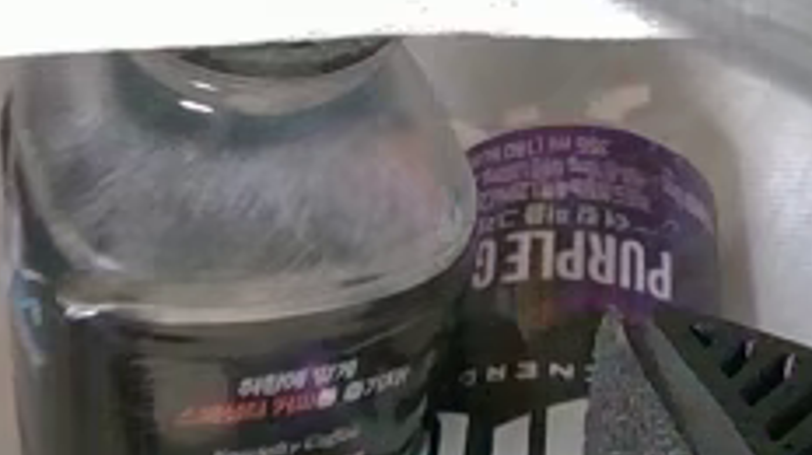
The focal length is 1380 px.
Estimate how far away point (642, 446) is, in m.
0.104
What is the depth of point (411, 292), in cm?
18.6
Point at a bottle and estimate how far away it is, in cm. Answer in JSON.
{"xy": [236, 218], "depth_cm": 17.8}
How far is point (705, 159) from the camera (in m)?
0.300
